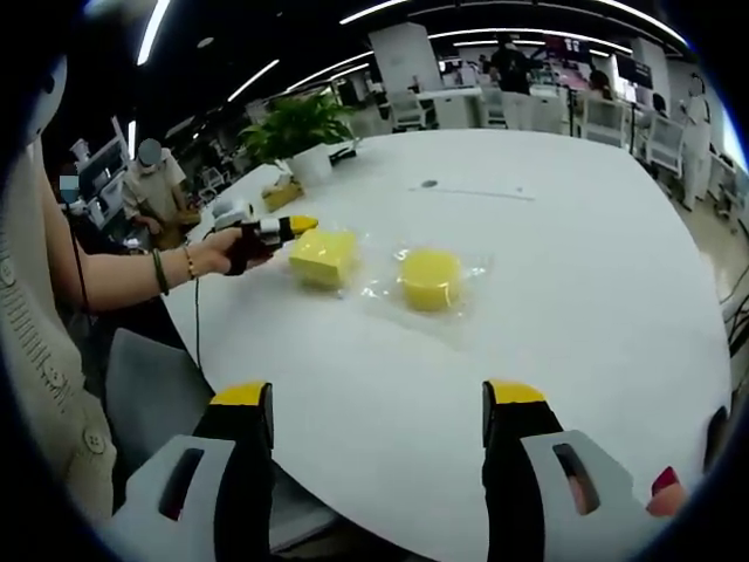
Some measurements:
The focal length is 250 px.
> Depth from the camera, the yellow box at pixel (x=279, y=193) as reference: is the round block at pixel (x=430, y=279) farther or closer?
closer
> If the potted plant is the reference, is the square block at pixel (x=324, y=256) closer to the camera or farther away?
closer
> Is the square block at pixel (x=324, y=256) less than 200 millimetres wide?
yes
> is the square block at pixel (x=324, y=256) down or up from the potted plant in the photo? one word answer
down
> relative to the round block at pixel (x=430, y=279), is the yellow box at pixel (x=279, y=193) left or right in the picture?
left
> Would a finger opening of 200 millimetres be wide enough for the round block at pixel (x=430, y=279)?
yes
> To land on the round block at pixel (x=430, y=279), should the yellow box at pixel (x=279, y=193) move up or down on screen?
down
